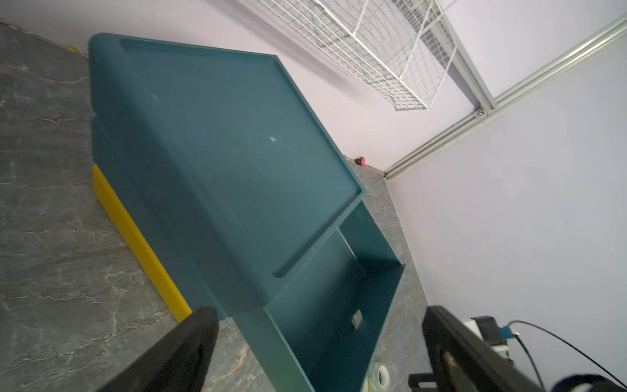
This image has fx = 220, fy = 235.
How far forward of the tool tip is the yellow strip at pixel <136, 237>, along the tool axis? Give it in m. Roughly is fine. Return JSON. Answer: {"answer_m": 0.13}
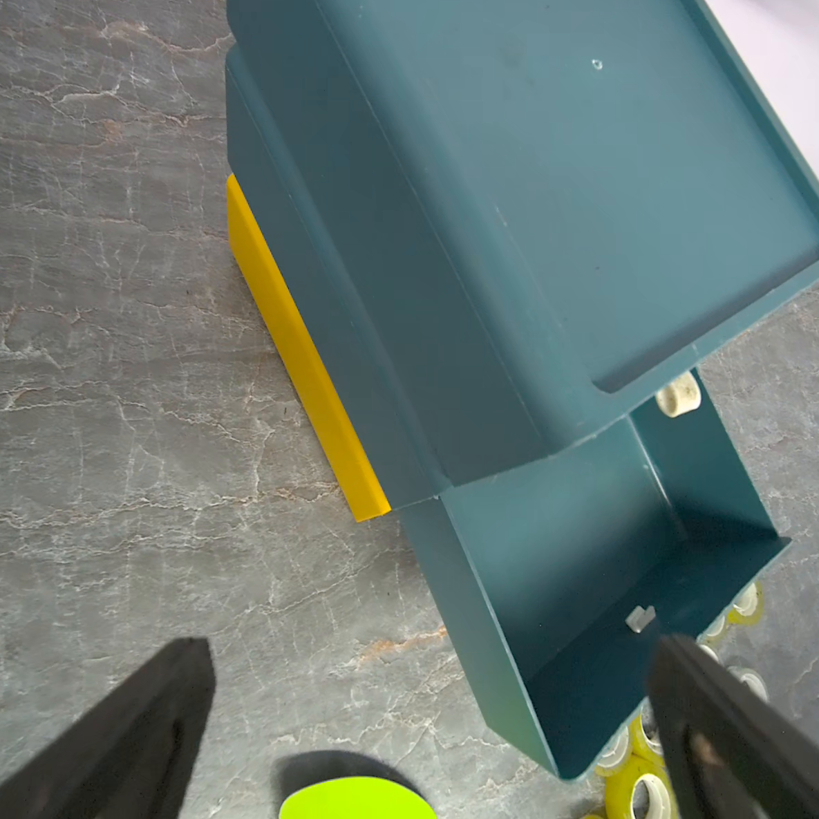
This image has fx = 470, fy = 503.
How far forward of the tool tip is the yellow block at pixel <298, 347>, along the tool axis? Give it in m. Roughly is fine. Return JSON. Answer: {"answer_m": 0.19}
